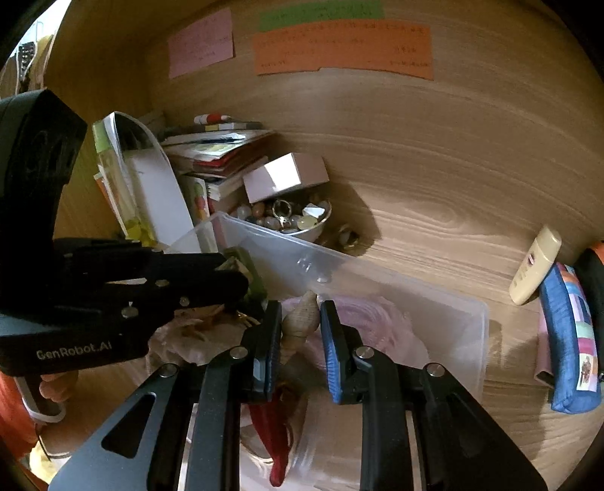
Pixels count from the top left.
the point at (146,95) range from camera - 301 millimetres.
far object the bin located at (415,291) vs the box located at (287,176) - The box.
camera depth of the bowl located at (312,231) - 236 millimetres.
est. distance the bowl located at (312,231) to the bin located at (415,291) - 119 millimetres.
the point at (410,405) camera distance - 61 millimetres.
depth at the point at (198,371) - 71 millimetres.
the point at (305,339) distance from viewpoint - 110 millimetres.
